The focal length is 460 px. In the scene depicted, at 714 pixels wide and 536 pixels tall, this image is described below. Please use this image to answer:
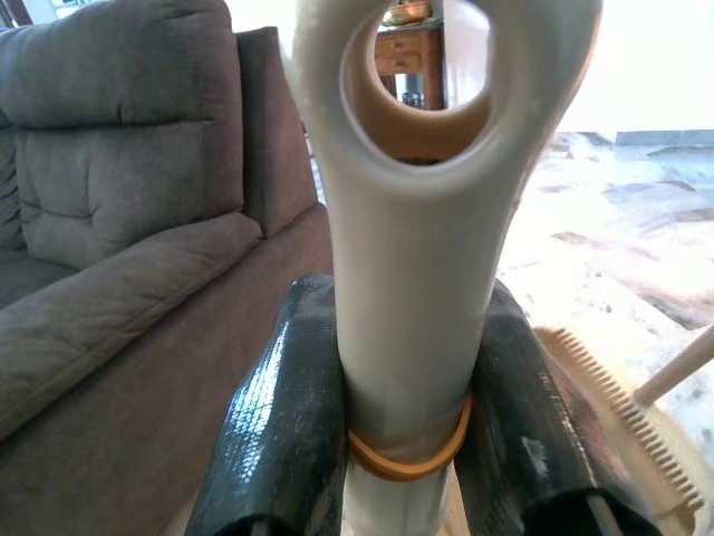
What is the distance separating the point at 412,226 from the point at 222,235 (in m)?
0.810

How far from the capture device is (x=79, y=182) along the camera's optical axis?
93.8 cm

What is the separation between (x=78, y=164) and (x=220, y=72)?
37.8 cm

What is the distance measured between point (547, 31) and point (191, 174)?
84.1 cm

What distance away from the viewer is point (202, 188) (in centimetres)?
83.2

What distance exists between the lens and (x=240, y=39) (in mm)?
860

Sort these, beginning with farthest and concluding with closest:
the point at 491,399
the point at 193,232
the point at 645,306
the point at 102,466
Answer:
the point at 645,306
the point at 193,232
the point at 102,466
the point at 491,399

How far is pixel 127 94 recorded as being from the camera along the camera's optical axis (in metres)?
0.816

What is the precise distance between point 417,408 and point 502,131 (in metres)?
0.041

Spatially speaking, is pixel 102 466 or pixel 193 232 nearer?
pixel 102 466

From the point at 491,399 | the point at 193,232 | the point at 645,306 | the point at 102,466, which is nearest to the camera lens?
the point at 491,399

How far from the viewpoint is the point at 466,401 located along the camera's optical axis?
0.067 metres

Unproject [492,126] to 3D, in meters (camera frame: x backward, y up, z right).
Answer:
(-0.066, 0.020, 0.019)

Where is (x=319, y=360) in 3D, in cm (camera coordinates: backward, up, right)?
(-6.3, -1.3, -0.6)

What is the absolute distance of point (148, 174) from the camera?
2.723ft

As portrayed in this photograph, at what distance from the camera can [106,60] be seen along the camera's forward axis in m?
0.807

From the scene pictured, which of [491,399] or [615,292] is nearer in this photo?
[491,399]

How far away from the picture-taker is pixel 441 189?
64mm

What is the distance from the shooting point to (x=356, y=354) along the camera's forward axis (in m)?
0.062

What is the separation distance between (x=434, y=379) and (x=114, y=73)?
0.944m

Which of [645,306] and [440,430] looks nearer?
[440,430]

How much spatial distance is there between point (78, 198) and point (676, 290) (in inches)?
60.78

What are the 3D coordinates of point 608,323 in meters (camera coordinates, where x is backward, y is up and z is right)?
(-1.223, -0.152, 0.671)
